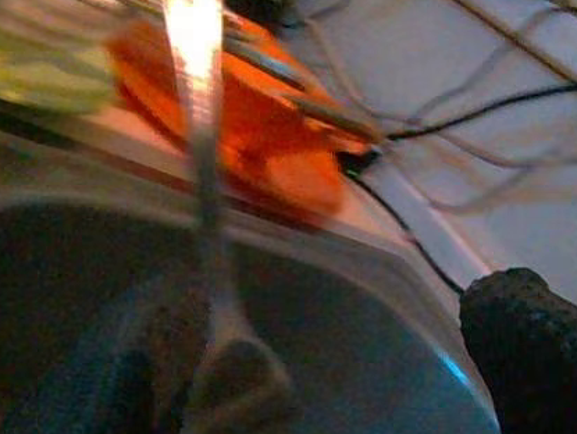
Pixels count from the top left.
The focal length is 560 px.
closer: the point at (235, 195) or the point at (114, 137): the point at (114, 137)
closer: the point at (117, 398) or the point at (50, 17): the point at (117, 398)
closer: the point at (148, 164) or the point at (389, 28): the point at (148, 164)
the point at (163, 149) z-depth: 0.329 metres
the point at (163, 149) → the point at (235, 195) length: 0.053 metres
